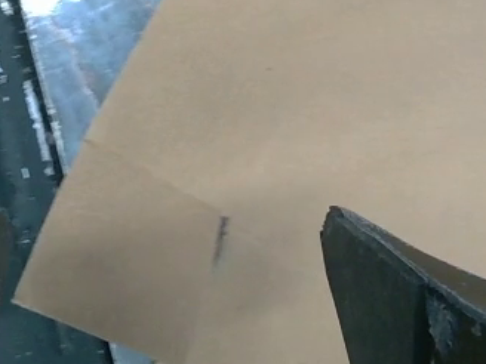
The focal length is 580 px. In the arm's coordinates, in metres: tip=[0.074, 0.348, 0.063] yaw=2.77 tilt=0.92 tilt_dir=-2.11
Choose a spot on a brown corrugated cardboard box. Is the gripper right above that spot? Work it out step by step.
Brown corrugated cardboard box: pixel (397, 33)
Going straight down, the gripper lands at: (132, 210)
Error right in the picture ≈ 0.104 m
Error up in the picture ≈ 0.065 m
Picture right, in the arm's axes = (cos(yaw), sin(yaw)) = (cos(2.77), sin(2.77)) = (-0.932, 0.363)
Picture up, in the arm's axes = (-sin(yaw), cos(yaw)) = (-0.363, -0.932)
Move = error right × picture right + error up × picture up = 0.104 × (-0.932, 0.363) + 0.065 × (-0.363, -0.932) = (-0.121, -0.023) m
Goal = tip + move = (0.074, 0.348) + (-0.121, -0.023) = (-0.047, 0.325) m
Distance to move = √((-0.121)² + (-0.023)²) = 0.123 m
Lined up (within 0.02 m)? 0.123 ≥ 0.02, so no
